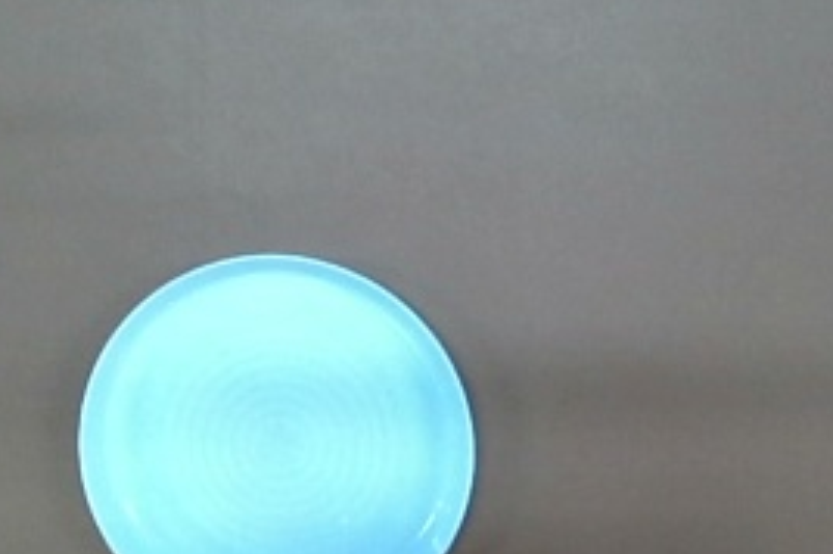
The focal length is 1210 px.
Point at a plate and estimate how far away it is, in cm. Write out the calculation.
Location: (275, 421)
Opposite edges: (79, 448), (474, 448)
Apparent size = 474 − 79 = 395 px
True size ≈ 18.7 cm
Distance = focal length × true size / apparent size = 1210 × 18.7 / 395 = 57.3 cm
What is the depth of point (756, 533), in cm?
57.7
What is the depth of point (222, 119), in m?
0.548
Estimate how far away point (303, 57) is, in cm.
54.0
